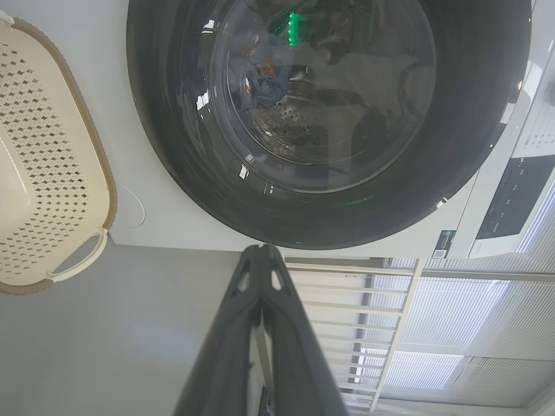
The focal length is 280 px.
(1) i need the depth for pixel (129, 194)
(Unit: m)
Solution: 0.505
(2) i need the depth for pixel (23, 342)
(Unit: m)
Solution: 0.427
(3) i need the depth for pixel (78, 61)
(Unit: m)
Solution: 0.380
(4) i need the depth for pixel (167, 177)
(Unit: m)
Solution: 0.473
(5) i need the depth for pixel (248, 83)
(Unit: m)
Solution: 0.396
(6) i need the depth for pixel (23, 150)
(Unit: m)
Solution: 0.409
